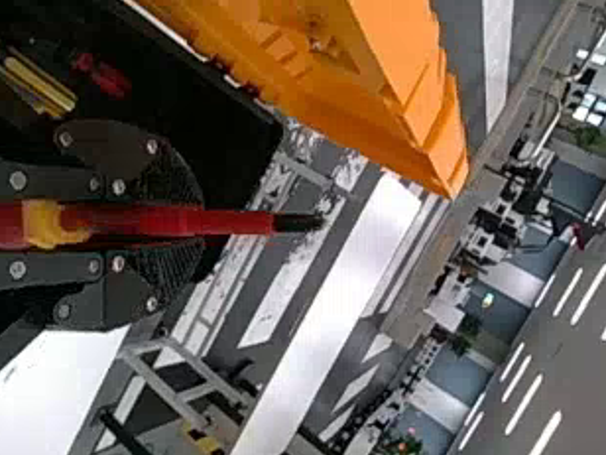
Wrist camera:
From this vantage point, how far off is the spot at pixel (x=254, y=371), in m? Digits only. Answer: 3.203
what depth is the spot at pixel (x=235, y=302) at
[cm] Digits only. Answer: 245.5
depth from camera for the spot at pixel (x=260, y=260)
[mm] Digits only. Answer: 2457
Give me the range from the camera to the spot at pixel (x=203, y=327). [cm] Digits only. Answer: 218.8
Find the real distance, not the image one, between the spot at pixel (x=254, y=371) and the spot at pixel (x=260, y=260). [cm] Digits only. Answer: 115.6
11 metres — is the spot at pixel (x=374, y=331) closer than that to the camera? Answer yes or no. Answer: Yes.
